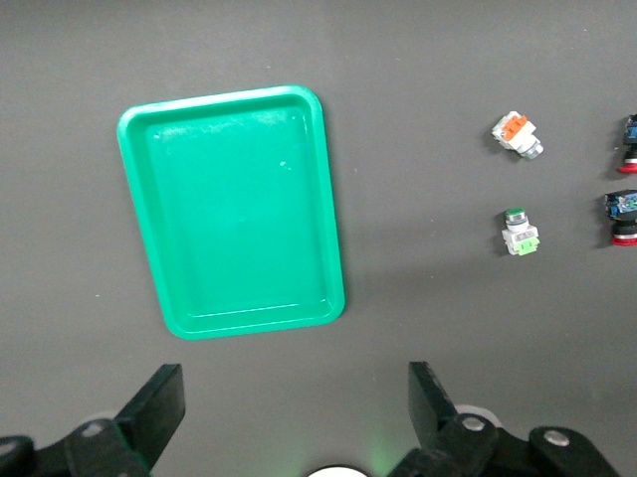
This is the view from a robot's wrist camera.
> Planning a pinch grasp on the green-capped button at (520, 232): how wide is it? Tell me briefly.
Approximately 4.6cm.
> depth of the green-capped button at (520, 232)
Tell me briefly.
Depth: 53.5cm.
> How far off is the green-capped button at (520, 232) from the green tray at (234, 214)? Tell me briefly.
They're about 40.1cm apart.
